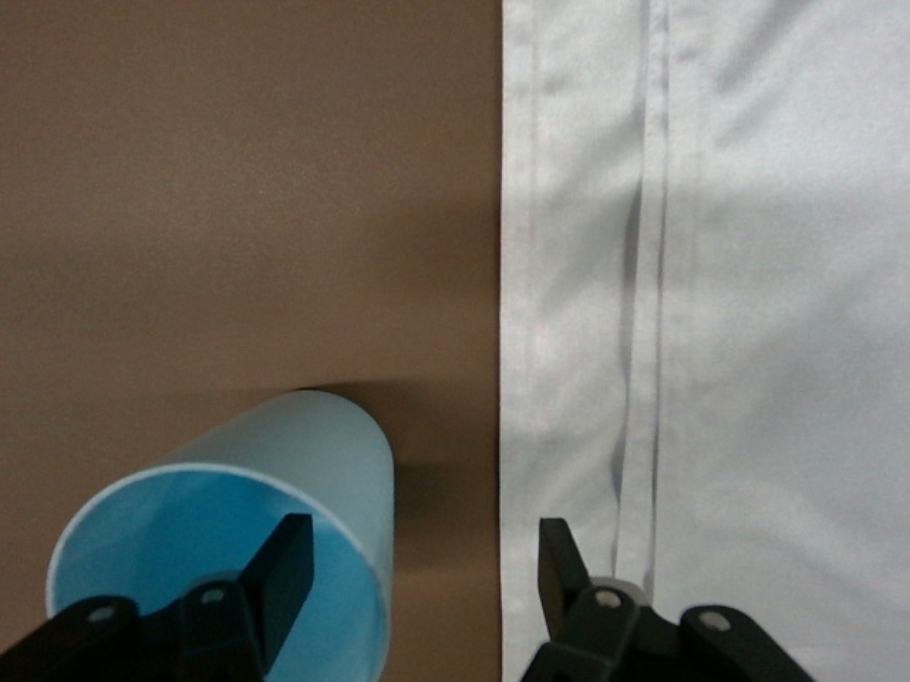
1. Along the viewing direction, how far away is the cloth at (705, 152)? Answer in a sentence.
The distance between the lens and the cloth is 173 millimeters.
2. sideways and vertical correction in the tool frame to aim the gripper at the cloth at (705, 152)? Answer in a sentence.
The sideways and vertical offset from the gripper's axis to the cloth at (705, 152) is 88 millimeters right and 123 millimeters up.
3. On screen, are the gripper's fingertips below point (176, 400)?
Yes.
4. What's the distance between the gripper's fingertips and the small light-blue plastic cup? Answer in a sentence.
Measured from the fingertips, the small light-blue plastic cup is 76 millimeters away.
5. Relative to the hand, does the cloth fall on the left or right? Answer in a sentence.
Relative to the gripper, the cloth is on the right.
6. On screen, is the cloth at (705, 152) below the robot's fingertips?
No.
